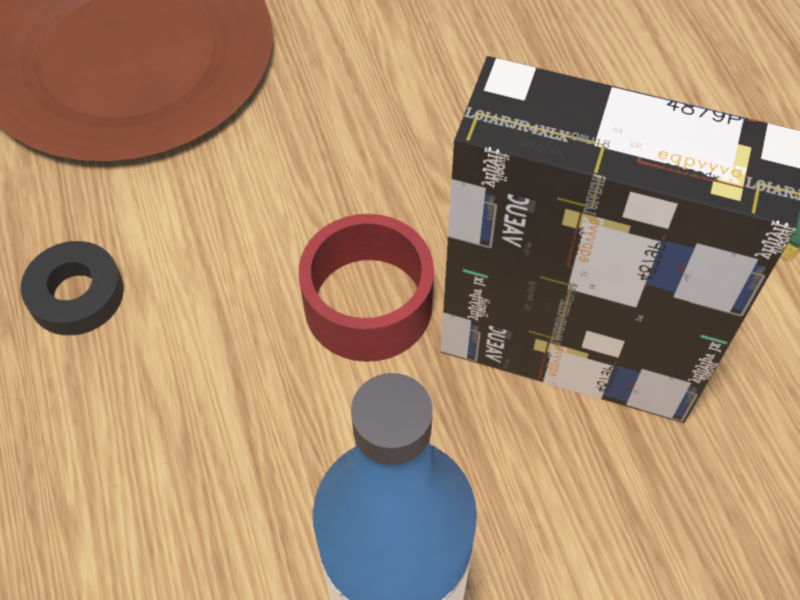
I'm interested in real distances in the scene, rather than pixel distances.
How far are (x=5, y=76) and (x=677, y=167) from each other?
579 mm

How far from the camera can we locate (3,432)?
2.300 ft

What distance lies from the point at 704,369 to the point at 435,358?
18.6cm

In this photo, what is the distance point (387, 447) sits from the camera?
0.372m

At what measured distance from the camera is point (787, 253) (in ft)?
2.496

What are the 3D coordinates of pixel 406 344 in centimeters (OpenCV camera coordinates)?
(0.5, 3.1, 72.4)

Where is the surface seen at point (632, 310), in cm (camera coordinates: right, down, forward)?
(13.6, 0.6, 60.6)

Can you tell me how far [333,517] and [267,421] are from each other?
0.257m

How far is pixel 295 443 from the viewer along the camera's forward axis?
0.696 metres

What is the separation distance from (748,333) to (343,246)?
0.967ft

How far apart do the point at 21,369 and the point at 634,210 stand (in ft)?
1.449

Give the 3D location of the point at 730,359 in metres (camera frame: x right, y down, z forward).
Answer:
(0.231, 0.042, 0.726)

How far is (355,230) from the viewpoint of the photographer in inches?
28.88

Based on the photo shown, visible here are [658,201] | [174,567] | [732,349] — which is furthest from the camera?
[732,349]

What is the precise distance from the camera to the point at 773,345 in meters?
0.732

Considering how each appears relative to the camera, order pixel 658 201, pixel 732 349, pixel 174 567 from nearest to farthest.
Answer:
1. pixel 658 201
2. pixel 174 567
3. pixel 732 349

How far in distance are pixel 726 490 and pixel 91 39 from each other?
620mm

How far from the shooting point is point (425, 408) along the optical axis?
0.380 meters

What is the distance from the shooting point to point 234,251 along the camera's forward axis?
0.774 metres

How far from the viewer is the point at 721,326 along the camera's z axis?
1.935 feet

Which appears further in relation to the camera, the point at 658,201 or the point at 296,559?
the point at 296,559

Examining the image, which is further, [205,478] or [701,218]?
[205,478]

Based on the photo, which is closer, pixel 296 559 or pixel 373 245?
pixel 296 559
